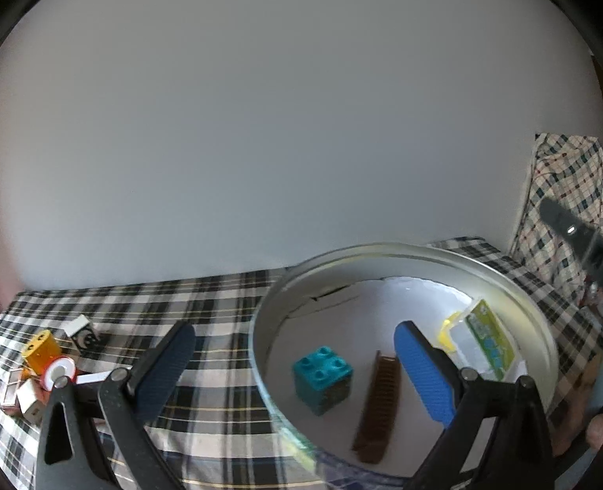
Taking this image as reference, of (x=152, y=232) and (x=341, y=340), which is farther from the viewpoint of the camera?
(x=152, y=232)

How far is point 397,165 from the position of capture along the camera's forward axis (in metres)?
0.348

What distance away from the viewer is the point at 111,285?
0.329 metres

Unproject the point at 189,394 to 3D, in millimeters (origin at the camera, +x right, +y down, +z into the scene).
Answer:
(-98, 131, 166)

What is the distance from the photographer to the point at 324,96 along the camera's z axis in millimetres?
290

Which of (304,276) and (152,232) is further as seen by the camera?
(152,232)

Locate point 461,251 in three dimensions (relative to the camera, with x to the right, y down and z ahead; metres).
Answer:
(0.314, 0.009, 0.396)

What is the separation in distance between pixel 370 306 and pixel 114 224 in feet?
1.296

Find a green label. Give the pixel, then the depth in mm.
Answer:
[486,340], 142 mm

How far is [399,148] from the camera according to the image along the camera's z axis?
337 mm

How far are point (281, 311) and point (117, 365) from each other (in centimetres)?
19.8

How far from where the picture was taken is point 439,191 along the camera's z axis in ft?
1.245

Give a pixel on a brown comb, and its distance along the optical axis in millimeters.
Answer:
[380,407], 133 millimeters

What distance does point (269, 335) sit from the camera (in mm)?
204

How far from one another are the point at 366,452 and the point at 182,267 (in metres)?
0.347

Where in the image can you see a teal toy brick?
(322, 379)

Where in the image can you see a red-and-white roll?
(59, 373)

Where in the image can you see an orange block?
(41,350)

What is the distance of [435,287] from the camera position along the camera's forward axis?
0.891ft

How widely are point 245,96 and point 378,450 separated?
0.390m

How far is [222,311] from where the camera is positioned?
27.8cm

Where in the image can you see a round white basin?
(533, 312)

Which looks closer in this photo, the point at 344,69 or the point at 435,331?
the point at 435,331
